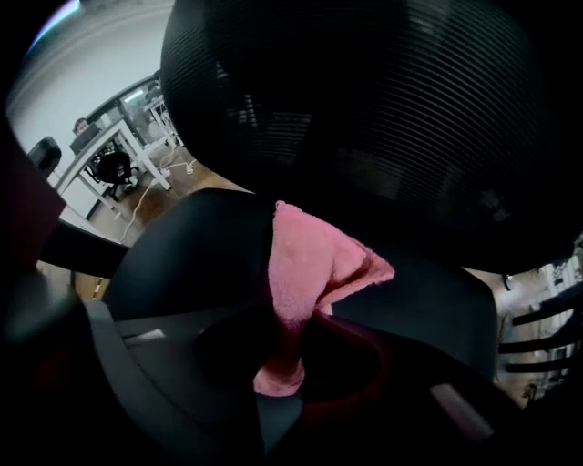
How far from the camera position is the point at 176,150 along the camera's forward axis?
1.399 meters

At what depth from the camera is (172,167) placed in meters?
1.174

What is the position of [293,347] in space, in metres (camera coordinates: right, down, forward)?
(0.001, 0.086, 0.083)

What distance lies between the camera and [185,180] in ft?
3.349

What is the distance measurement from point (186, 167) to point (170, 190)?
317 millimetres

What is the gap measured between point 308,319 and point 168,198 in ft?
4.610

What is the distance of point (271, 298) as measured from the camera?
3.78 inches

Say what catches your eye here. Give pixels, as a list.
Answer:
- mesh backrest (363, 110)

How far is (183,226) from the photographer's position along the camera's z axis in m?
0.139

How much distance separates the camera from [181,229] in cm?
13.6

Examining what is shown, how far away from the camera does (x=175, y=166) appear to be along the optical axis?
46.63 inches

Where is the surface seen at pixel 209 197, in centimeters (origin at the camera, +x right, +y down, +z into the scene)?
(-11.0, -4.4, 16.4)

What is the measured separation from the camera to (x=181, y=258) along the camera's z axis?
120mm
